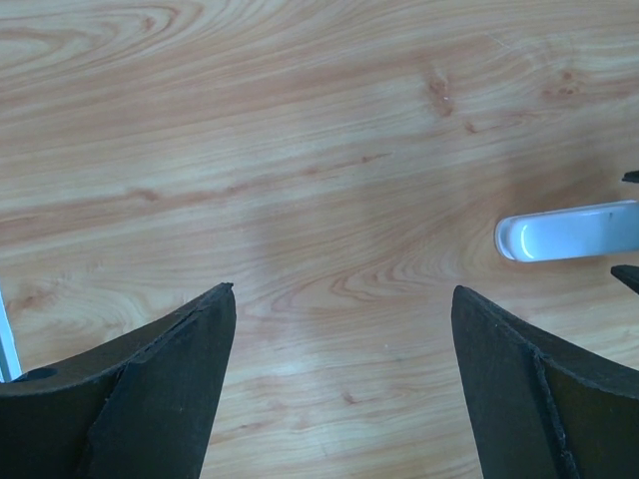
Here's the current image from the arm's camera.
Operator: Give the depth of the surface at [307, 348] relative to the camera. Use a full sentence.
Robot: Looking through the camera, the surface at [307, 348] is about 30 centimeters away.
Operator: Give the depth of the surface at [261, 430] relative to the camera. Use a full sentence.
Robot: Looking through the camera, the surface at [261, 430] is about 31 centimeters away.
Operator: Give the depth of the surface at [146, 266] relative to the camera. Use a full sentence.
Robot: Looking through the camera, the surface at [146, 266] is about 30 centimeters away.
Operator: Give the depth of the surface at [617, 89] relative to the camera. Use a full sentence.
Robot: Looking through the camera, the surface at [617, 89] is about 29 centimeters away.
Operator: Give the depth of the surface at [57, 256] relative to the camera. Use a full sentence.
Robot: Looking through the camera, the surface at [57, 256] is about 30 centimeters away.
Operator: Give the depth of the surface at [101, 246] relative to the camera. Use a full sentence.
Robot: Looking through the camera, the surface at [101, 246] is about 30 centimeters away.
